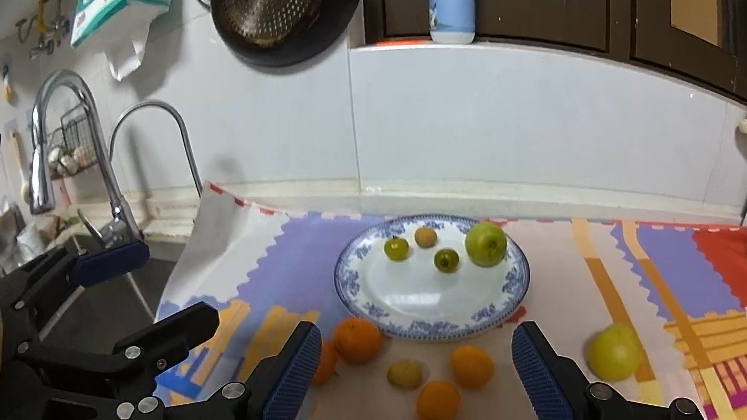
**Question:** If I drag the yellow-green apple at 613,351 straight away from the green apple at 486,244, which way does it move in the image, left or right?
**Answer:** right

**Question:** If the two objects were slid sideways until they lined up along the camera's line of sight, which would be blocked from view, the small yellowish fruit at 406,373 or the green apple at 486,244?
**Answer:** the green apple

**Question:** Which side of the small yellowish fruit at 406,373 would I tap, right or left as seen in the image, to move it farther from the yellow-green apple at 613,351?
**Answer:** right

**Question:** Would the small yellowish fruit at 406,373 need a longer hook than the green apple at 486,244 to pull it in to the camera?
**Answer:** no

